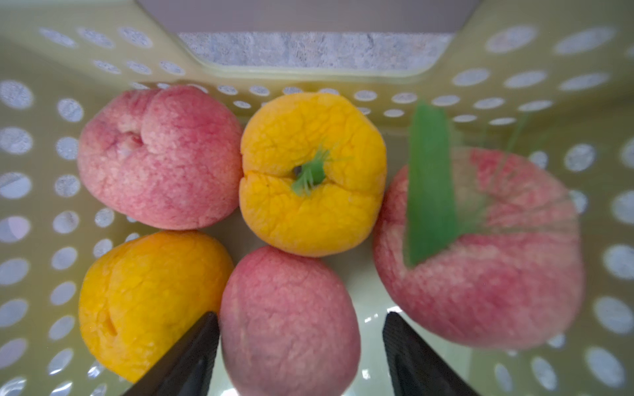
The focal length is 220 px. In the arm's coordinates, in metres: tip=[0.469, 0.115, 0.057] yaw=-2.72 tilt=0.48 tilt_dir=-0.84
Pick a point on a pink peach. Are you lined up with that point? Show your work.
Pink peach: at (288, 318)
Going straight down, the gripper lands at: (304, 324)
Error right in the picture ≈ -0.003 m
Error up in the picture ≈ 0.013 m
Picture right, in the arm's axes = (cos(yaw), sin(yaw)) = (cos(-2.72), sin(-2.72)) = (-0.912, -0.409)
Picture up, in the arm's axes = (-sin(yaw), cos(yaw)) = (0.409, -0.912)
Move = error right * picture right + error up * picture up = -0.003 * (-0.912, -0.409) + 0.013 * (0.409, -0.912) = (0.008, -0.011) m
Goal = tip + move = (0.469, 0.115) + (0.008, -0.011) = (0.477, 0.104) m
Length of the move = sqrt(0.008^2 + (-0.011)^2) = 0.014 m
Lined up (within 0.02 m)? 0.014 < 0.02, so yes
